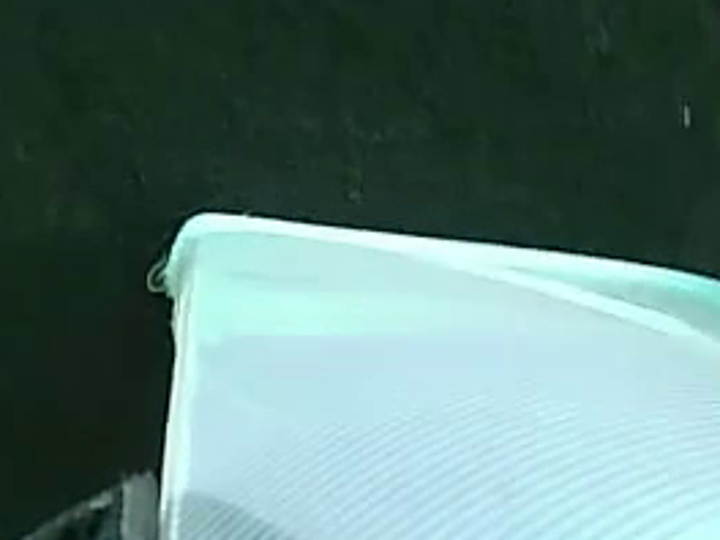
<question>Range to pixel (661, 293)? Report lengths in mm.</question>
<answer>Depth: 284 mm.</answer>
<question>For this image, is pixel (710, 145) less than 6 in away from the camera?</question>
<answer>nope</answer>
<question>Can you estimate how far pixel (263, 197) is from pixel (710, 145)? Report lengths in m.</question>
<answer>Around 0.102 m, point to point.</answer>
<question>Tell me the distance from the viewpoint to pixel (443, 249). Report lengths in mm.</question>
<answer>289 mm, roughly.</answer>
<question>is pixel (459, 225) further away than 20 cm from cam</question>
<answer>yep</answer>
